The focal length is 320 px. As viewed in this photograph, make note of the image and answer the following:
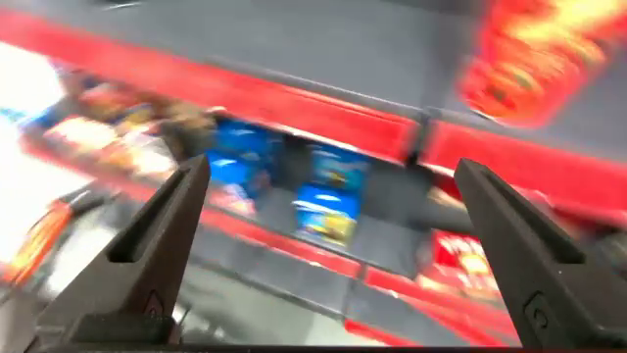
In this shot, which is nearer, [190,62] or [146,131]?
[190,62]

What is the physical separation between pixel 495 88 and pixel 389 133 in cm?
8.2

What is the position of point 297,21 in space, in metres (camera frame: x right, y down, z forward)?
(-0.016, -0.152, 0.311)

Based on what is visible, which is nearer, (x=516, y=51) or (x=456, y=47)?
(x=516, y=51)

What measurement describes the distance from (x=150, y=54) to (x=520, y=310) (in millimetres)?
339

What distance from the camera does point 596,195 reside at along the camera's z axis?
0.770 feet

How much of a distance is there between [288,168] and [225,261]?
0.34m

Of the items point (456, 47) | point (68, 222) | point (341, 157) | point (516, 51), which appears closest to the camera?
point (516, 51)

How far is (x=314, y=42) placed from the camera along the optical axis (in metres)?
0.29

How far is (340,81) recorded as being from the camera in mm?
269

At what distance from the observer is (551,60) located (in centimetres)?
19.9

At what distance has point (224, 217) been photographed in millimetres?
595

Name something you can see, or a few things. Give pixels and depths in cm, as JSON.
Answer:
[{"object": "red lip", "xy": [293, 98], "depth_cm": 27.6}, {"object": "red chip can", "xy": [539, 54], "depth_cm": 20.0}]

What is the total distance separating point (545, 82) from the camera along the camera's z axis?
0.21 m

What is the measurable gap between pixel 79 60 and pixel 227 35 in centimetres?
17.4

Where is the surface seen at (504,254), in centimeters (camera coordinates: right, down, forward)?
(5.6, 2.3, 9.3)

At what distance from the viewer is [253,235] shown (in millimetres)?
591

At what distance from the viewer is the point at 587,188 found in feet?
0.77
